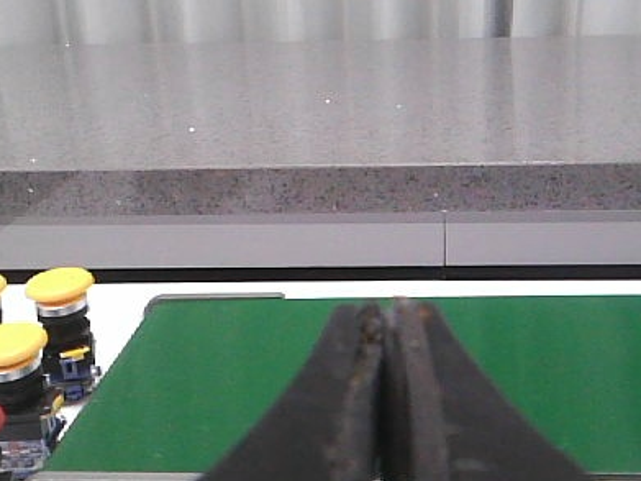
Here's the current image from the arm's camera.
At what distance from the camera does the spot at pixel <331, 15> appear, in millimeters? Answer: 1195 mm
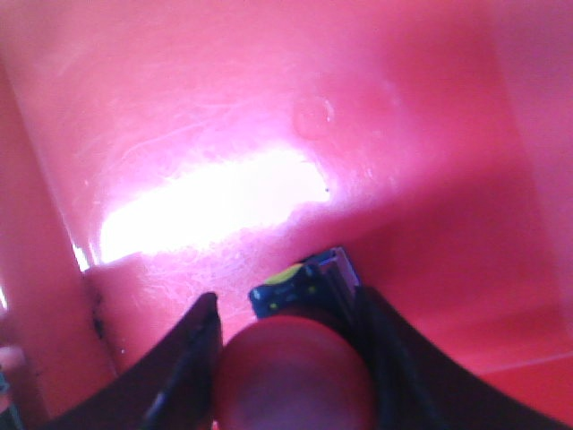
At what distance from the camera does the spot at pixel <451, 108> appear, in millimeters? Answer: 158 mm
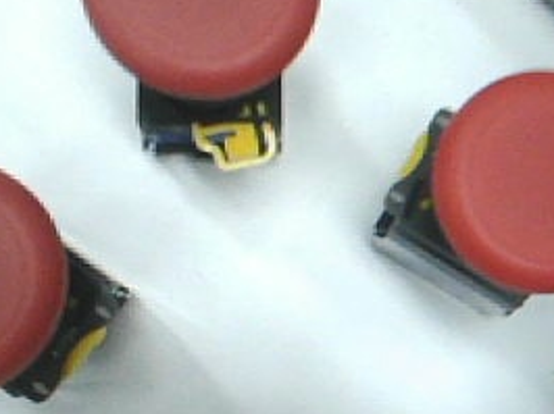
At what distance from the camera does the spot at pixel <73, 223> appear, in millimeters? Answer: 241 mm
